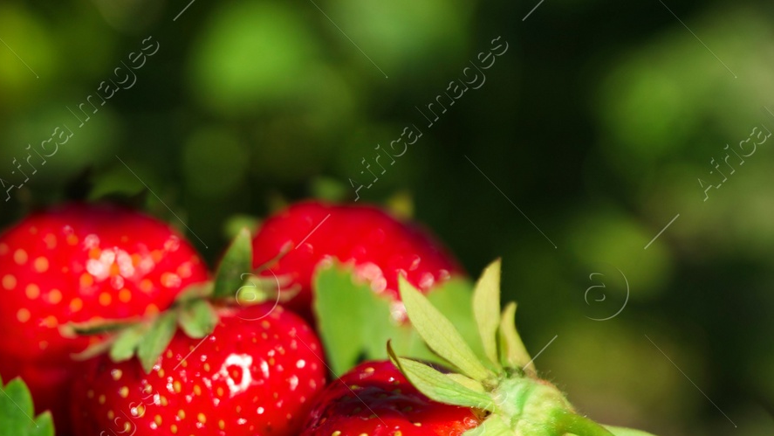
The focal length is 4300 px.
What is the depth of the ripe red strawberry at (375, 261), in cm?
59.3
